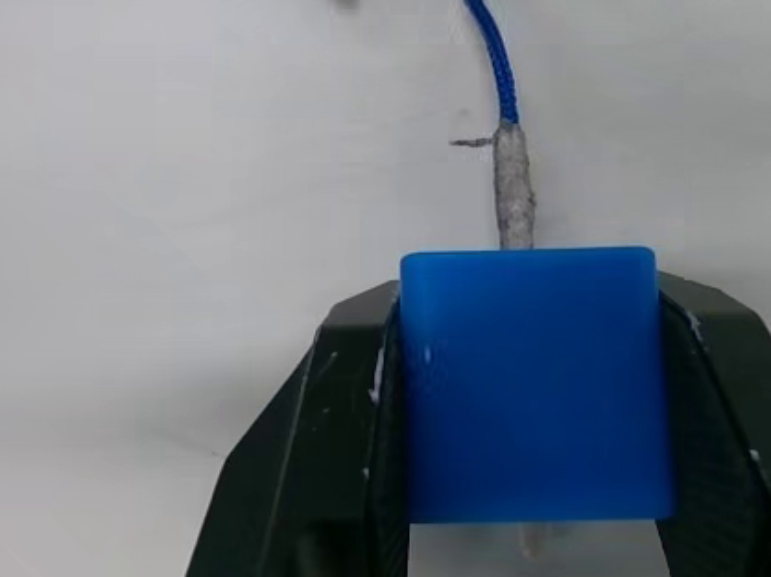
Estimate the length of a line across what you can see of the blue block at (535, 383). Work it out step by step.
Physical size ≈ 2.9 cm
Edges: (532, 251), (540, 520)
Size in pixels = √((540 − 532)² + (520 − 251)²) = 269 px
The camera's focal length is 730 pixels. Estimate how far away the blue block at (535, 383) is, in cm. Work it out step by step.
Depth = focal length × physical size ÷ size in pixels = 730 × 2.9 ÷ 269 = 7.9 cm
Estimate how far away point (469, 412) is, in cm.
7.9
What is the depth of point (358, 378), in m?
0.07
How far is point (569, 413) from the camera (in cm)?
7.8
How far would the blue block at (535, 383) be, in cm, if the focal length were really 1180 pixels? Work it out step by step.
Depth = focal length × physical size ÷ size in pixels = 1180 × 2.9 ÷ 269 = 12.7 cm
